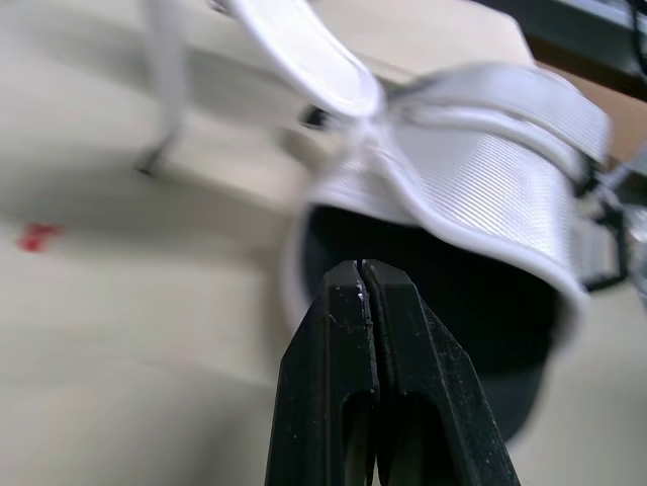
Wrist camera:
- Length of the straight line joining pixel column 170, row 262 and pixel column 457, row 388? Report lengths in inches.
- ~4 inches
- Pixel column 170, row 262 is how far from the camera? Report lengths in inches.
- ~5 inches
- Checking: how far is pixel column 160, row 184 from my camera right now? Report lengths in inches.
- ~6 inches
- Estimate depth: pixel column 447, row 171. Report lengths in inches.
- ~5 inches
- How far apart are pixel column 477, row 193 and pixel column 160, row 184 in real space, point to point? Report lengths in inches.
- ~5 inches
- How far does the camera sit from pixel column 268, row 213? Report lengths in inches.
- ~7 inches
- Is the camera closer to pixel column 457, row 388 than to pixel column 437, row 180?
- yep
